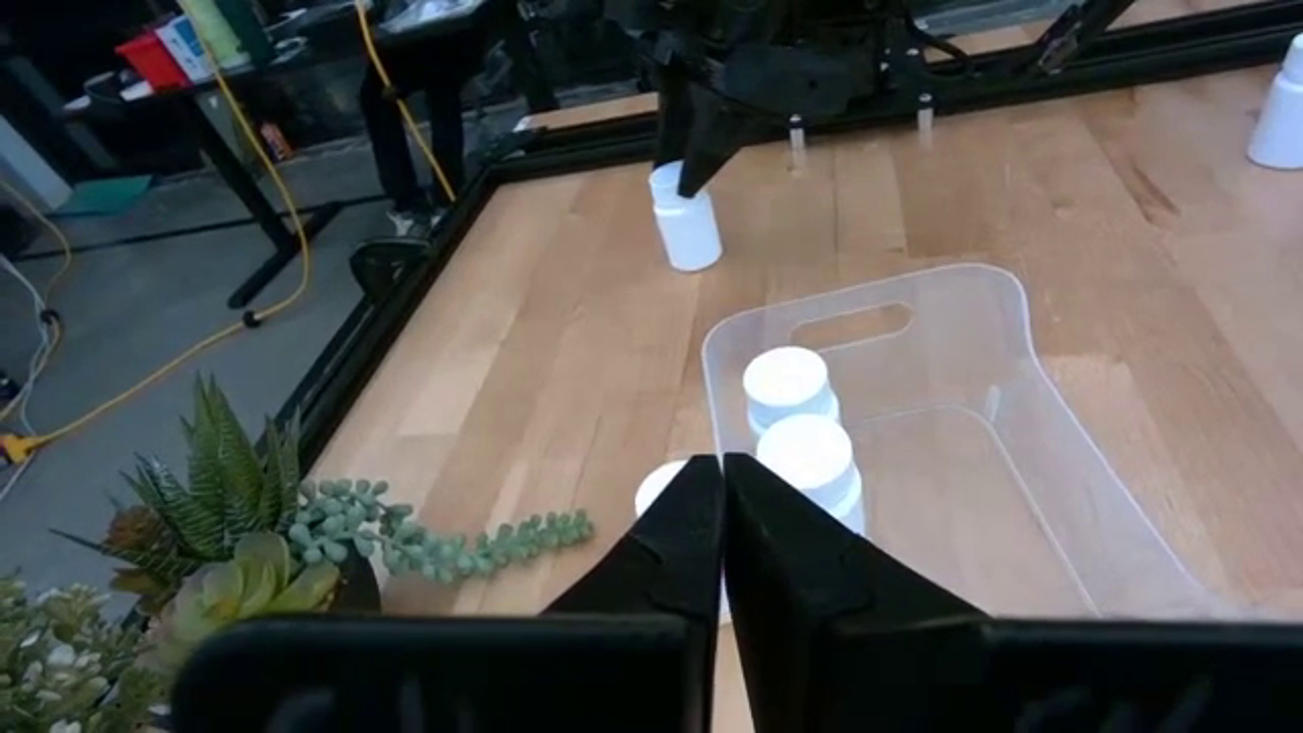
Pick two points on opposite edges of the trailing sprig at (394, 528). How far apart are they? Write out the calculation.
True span ≈ 11.5 cm
Edge pixels: (296, 515), (546, 550)
Apparent span = √((546 - 296)² + (550 - 515)²) = 252 px
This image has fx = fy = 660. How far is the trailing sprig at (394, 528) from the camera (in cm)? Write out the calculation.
Depth = focal length × true span / apparent span = 660 × 11.5 / 252 = 30.1 cm
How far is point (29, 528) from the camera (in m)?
1.785
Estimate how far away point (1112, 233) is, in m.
0.406
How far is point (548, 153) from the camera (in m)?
0.673
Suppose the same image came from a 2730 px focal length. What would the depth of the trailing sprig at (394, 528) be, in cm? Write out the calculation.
Depth = focal length × true span / apparent span = 2730 × 11.5 / 252 = 124.6 cm
